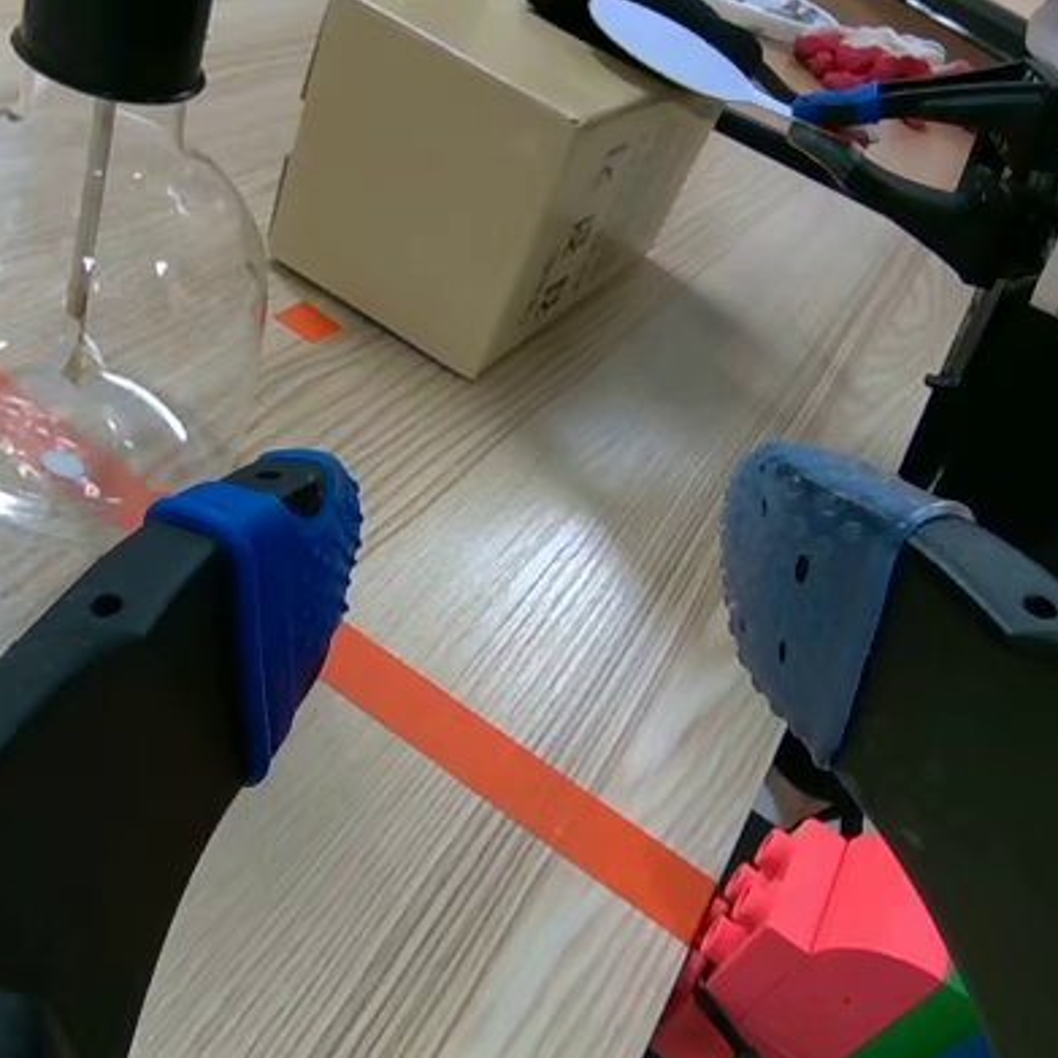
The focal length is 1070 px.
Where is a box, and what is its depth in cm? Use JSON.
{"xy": [483, 166], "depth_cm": 34.6}
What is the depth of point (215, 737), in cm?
11.4
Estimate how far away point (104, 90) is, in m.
0.219
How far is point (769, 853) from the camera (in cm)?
23.4
